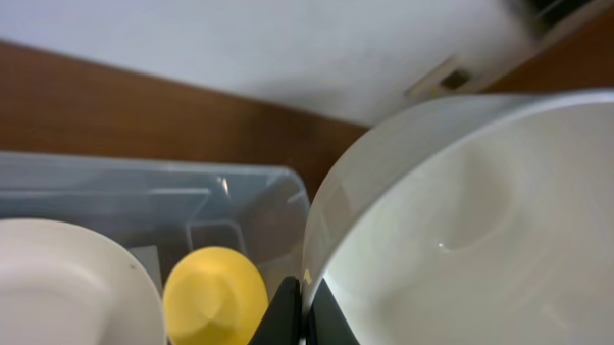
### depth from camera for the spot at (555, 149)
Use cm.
11.5

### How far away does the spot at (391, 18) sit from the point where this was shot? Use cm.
53.0

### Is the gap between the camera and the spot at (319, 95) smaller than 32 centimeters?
No

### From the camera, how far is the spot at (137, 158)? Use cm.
41.7

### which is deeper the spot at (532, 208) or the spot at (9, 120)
spot at (9, 120)

